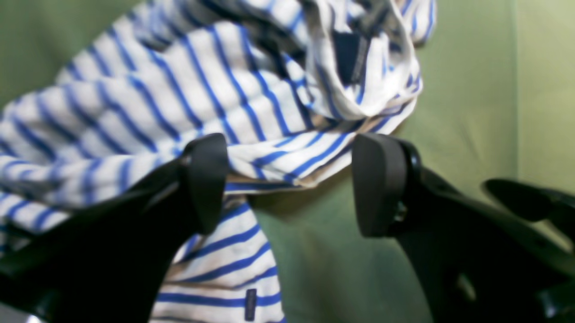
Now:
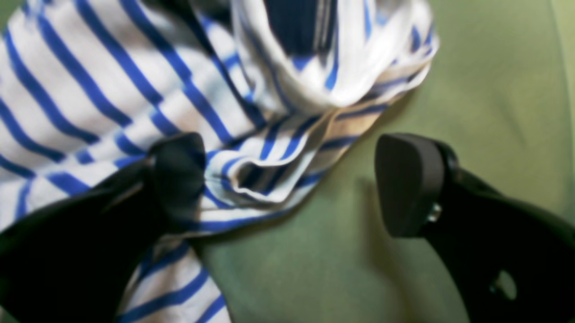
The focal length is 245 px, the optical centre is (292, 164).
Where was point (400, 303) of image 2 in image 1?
[389, 260]
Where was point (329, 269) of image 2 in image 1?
[342, 232]
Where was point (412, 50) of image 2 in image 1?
[406, 87]
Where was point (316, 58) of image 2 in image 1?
[351, 86]
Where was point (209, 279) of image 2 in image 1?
[260, 230]
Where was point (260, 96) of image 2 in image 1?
[317, 106]
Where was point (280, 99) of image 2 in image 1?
[330, 109]
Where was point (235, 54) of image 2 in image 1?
[303, 79]
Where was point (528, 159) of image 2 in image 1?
[483, 169]
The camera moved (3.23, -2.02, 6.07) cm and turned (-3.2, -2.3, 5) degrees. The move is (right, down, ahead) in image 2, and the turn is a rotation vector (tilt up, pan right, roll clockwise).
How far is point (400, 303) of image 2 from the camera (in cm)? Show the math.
Same point in image 1: (389, 260)
Lens distortion: small
With the camera's turn undone = (389, 260) rotated by (3.2, 2.3, -5) degrees = (406, 237)
Parallax in y = 237 - 303 = -66 px
Pixels from centre = 237 - 164 = 73 px
Depth = (focal length * move down - pixels from centre * move ahead) / parallax = (245 * (-2.02) - 73 * 6.07) / (-66) = (-494.9 - 443.11) / (-66) = -938.01 / (-66) = 14.2 cm
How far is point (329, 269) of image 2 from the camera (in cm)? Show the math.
Same point in image 1: (342, 232)
Lens distortion: small
With the camera's turn undone = (342, 232) rotated by (3.2, 2.3, -5) degrees = (357, 213)
Parallax in y = 213 - 269 = -56 px
Pixels from centre = 213 - 164 = 49 px
Depth = (focal length * move down - pixels from centre * move ahead) / parallax = (245 * (-2.02) - 49 * 6.07) / (-56) = (-494.9 - 297.43) / (-56) = -792.33 / (-56) = 14.1 cm
